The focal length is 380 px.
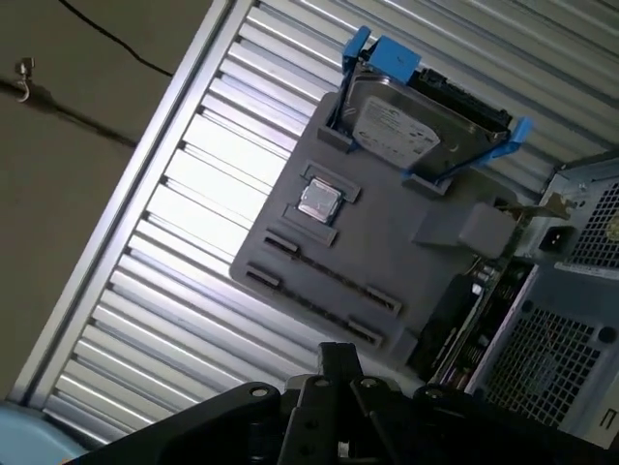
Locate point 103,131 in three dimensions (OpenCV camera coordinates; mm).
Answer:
(-621, -317, 1136)

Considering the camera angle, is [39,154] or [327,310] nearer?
[327,310]

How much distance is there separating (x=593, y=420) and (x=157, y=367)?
1.166ft

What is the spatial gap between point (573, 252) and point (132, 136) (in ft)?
3.803

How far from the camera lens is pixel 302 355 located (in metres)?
0.380

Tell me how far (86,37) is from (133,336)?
1136 millimetres

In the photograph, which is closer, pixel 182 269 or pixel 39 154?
pixel 182 269

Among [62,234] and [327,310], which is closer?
[327,310]

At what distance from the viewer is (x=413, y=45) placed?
0.375m

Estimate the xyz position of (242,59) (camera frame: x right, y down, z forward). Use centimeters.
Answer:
(-6.7, -17.5, 37.5)

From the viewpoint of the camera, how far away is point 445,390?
113mm

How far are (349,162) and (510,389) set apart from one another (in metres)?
0.232

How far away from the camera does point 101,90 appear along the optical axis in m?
1.134

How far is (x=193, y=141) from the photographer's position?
0.375 metres

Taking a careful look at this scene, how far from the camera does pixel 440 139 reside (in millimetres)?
259

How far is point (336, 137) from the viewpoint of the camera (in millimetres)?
333

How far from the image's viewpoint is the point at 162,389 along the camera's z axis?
1.250ft

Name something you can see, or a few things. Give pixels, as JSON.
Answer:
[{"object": "ram", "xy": [474, 325]}]
